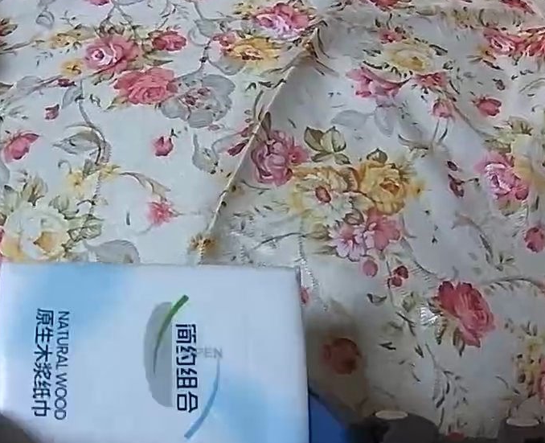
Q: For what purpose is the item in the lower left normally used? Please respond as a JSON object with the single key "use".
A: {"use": "wiping and cleaning hands, faces or surfaces"}
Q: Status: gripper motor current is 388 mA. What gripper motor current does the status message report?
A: 388 mA
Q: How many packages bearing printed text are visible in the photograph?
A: There is one package bearing printed text.
Q: Tell me how far into the scene the bedspread seen at (220, 31) sits, measured from the camera. No need to be exact.
A: 11 inches
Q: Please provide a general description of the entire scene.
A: A pale fabric with a pattern of pink, red and yellow flowers fills most of the view, with a crease or seam running across it. A white and light blue package of paper tissues, printed with Chinese and English text, rests at the lower left. A small area of dark blue is visible beside the package at the bottom edge.
Q: Need the closer of the surface at (397, 309) and the surface at (30, 326) to the camera.
A: the surface at (30, 326)
